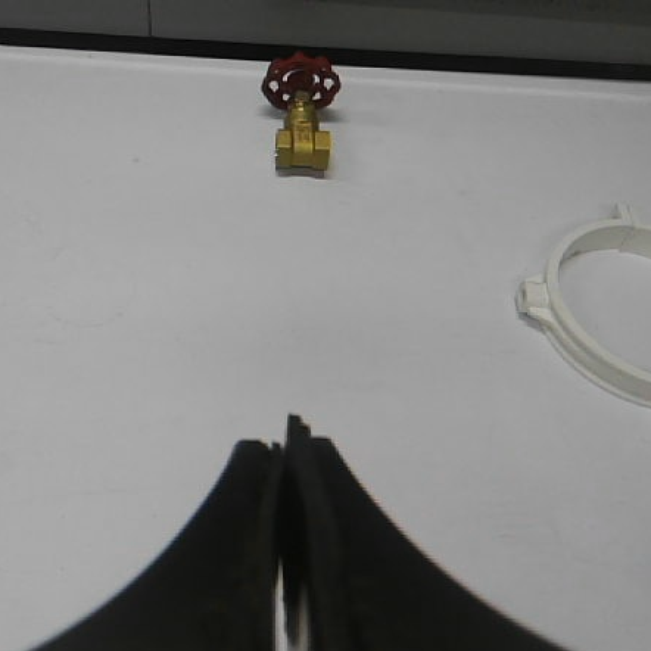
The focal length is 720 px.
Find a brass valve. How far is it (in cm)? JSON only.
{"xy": [301, 84], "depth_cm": 48.1}
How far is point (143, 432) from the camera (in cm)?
35.1
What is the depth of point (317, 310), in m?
0.403
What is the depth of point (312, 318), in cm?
39.9
